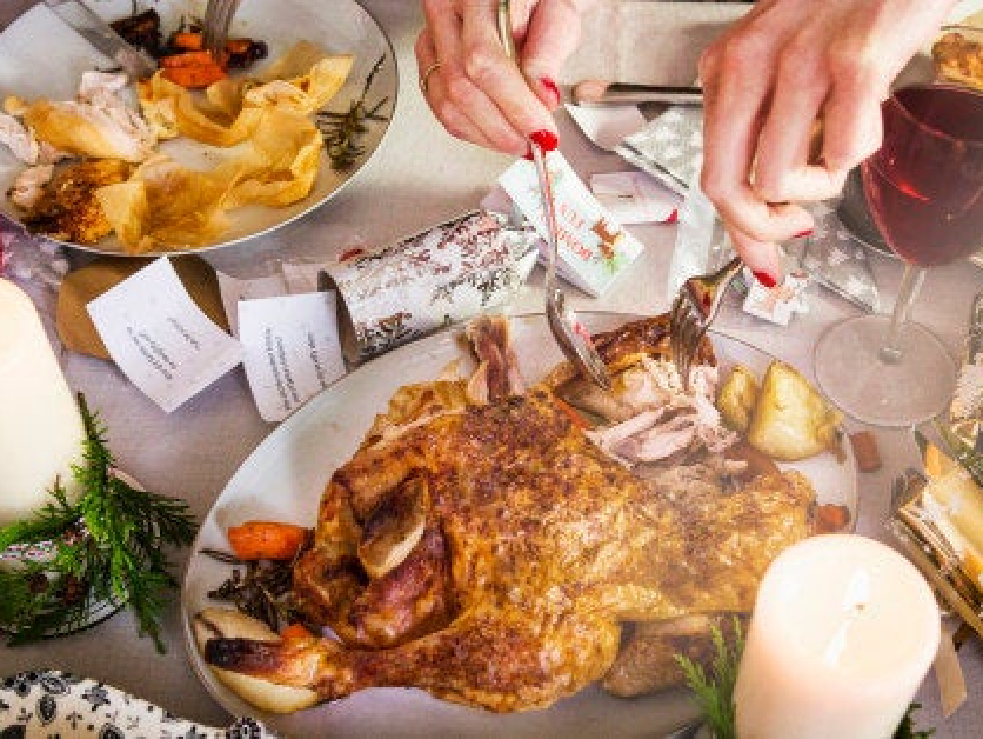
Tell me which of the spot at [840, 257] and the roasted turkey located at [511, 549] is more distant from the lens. The spot at [840, 257]
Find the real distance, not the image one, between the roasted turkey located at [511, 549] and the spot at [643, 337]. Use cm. 14.8 cm
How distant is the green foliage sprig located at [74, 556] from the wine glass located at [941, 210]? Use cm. 40.8 cm
